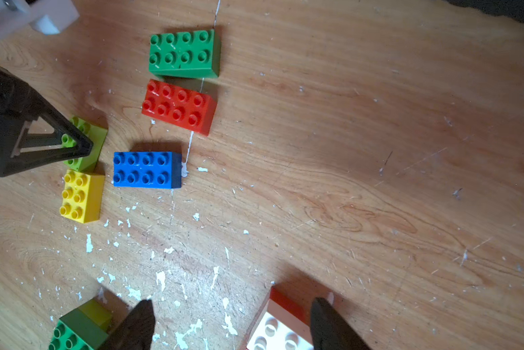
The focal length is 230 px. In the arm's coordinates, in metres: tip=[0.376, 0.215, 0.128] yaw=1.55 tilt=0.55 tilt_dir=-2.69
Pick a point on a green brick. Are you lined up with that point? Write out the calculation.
Green brick: at (185, 53)
Where the gripper would land: (269, 247)
Error right in the image ≈ -0.070 m
Error up in the image ≈ 0.160 m
Image right, in the arm's axes = (cos(yaw), sin(yaw)) = (cos(1.55), sin(1.55)) = (0.021, 1.000)
Image up, in the arm's axes = (-sin(yaw), cos(yaw)) = (-1.000, 0.021)
Move = error right * image right + error up * image up = -0.070 * (0.021, 1.000) + 0.160 * (-1.000, 0.021) = (-0.161, -0.067) m
Target = tip + move = (0.376, 0.215) + (-0.161, -0.067) = (0.215, 0.148) m
Length of the move = sqrt((-0.161)^2 + (-0.067)^2) = 0.174 m
Lined up (within 0.02 m)? 0.174 >= 0.02, so no
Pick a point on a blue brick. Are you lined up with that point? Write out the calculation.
Blue brick: at (142, 169)
Where the gripper would land: (269, 247)
Error right in the image ≈ -0.118 m
Error up in the image ≈ 0.066 m
Image right, in the arm's axes = (cos(yaw), sin(yaw)) = (cos(1.55), sin(1.55)) = (0.021, 1.000)
Image up, in the arm's axes = (-sin(yaw), cos(yaw)) = (-1.000, 0.021)
Move = error right * image right + error up * image up = -0.118 * (0.021, 1.000) + 0.066 * (-1.000, 0.021) = (-0.068, -0.117) m
Target = tip + move = (0.376, 0.215) + (-0.068, -0.117) = (0.308, 0.098) m
Length of the move = sqrt((-0.068)^2 + (-0.117)^2) = 0.135 m
Lined up (within 0.02 m)? 0.135 >= 0.02, so no
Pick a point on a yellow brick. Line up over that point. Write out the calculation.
Yellow brick: at (84, 185)
Where the gripper would land: (269, 247)
Error right in the image ≈ -0.192 m
Error up in the image ≈ 0.052 m
Image right, in the arm's axes = (cos(yaw), sin(yaw)) = (cos(1.55), sin(1.55)) = (0.021, 1.000)
Image up, in the arm's axes = (-sin(yaw), cos(yaw)) = (-1.000, 0.021)
Move = error right * image right + error up * image up = -0.192 * (0.021, 1.000) + 0.052 * (-1.000, 0.021) = (-0.056, -0.191) m
Target = tip + move = (0.376, 0.215) + (-0.056, -0.191) = (0.320, 0.024) m
Length of the move = sqrt((-0.056)^2 + (-0.191)^2) = 0.199 m
Lined up to begin with (within 0.02 m)? 0.199 >= 0.02, so no
